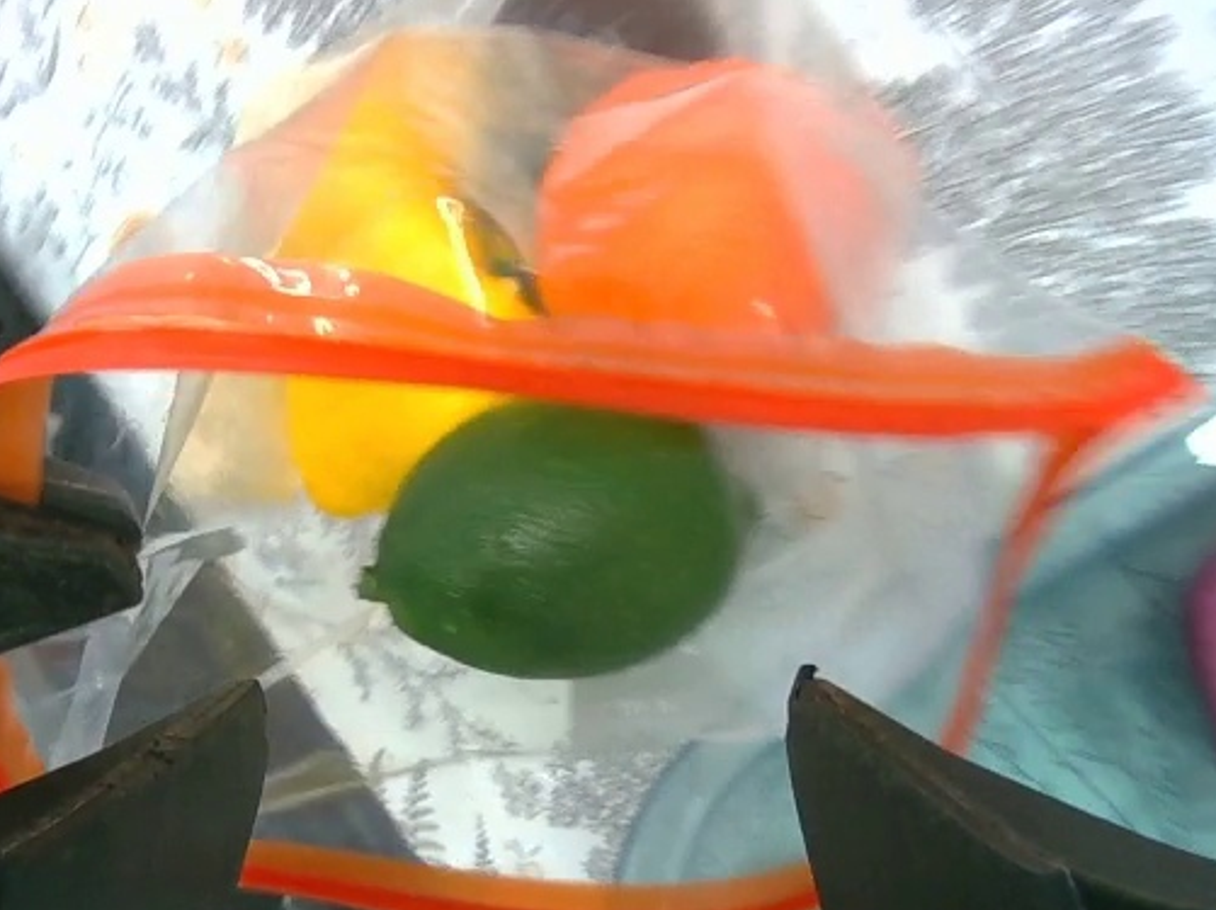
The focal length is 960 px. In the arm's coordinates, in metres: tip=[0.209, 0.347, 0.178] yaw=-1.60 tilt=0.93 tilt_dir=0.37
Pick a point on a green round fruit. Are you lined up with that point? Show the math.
Green round fruit: pixel (564, 542)
Where the gripper would land, going straight down: (767, 623)
Error right in the image ≈ -0.016 m
Error up in the image ≈ 0.025 m
Image right, in the arm's axes = (cos(yaw), sin(yaw)) = (cos(-1.60), sin(-1.60)) = (-0.029, -1.000)
Image up, in the arm's axes = (-sin(yaw), cos(yaw)) = (1.000, -0.029)
Move = error right × image right + error up × image up = -0.016 × (-0.029, -1.000) + 0.025 × (1.000, -0.029) = (0.025, 0.015) m
Goal = tip + move = (0.209, 0.347) + (0.025, 0.015) = (0.234, 0.362) m
Length of the move = √(0.025² + 0.015²) = 0.029 m
Lined up (within 0.02 m)? 0.029 ≥ 0.02, so no
